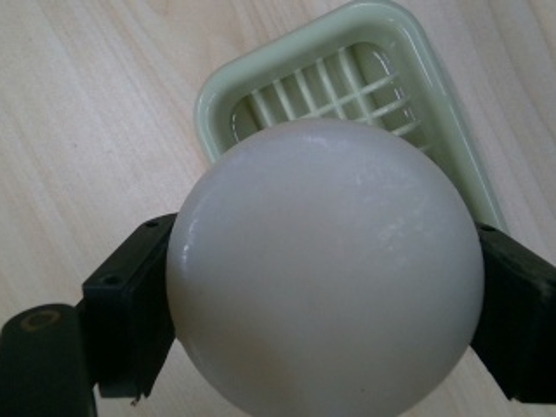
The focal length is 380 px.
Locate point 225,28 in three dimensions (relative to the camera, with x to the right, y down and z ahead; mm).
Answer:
(-22, -76, 160)

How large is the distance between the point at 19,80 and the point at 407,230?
7.22 inches

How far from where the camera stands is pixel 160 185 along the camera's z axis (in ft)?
0.553

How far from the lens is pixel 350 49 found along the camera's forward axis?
5.46 inches

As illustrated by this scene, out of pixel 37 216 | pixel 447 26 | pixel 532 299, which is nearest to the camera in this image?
pixel 532 299

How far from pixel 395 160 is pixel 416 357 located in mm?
39

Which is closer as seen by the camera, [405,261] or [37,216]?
[405,261]

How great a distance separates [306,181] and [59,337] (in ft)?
0.161

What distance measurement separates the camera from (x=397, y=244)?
0.071 m

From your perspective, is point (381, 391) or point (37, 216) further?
point (37, 216)

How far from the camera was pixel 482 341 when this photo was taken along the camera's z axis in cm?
8.1

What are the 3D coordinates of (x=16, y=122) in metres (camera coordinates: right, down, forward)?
(-0.120, -0.040, 0.172)

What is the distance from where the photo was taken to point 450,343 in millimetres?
76

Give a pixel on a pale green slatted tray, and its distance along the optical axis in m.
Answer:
[430, 96], 0.122 m

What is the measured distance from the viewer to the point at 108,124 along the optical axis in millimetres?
168

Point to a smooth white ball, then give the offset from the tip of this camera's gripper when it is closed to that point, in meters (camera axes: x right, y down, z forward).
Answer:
(325, 268), offset (0.001, 0.005, -0.040)

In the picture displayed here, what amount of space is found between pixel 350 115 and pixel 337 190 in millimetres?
82

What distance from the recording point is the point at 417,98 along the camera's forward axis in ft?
0.425

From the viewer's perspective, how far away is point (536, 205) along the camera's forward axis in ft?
0.513
